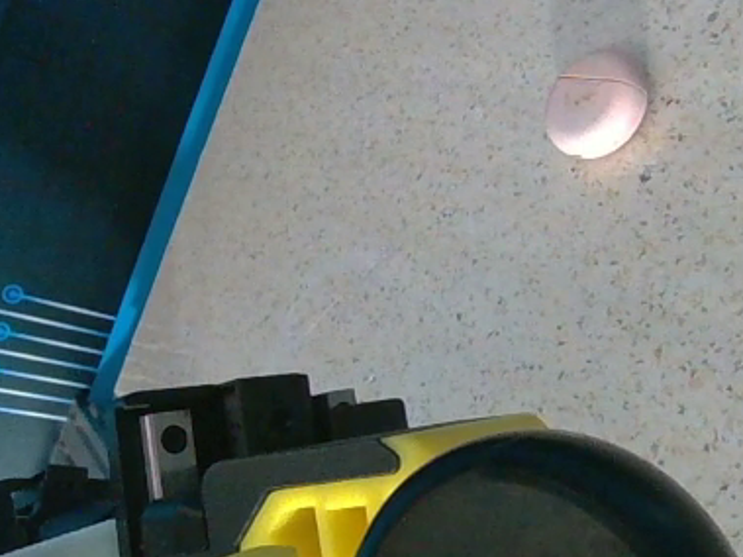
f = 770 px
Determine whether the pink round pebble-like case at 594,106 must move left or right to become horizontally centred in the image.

Left.

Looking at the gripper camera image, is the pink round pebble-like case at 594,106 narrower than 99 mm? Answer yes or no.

Yes.

